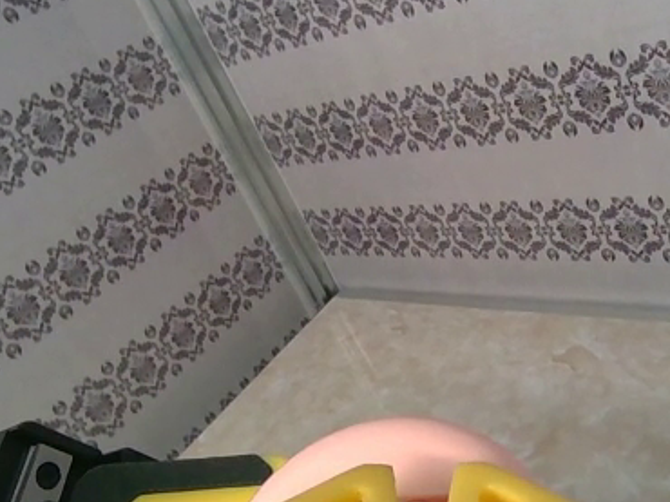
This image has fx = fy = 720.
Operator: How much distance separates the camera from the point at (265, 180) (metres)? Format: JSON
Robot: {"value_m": 0.902}
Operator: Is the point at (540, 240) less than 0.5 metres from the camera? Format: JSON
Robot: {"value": false}
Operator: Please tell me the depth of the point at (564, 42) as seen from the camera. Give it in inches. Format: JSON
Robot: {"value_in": 21.7}
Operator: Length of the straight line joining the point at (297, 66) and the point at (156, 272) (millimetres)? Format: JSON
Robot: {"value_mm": 280}
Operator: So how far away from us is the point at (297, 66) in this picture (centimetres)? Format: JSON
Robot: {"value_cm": 76.5}
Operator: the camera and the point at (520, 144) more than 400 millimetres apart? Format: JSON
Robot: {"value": true}
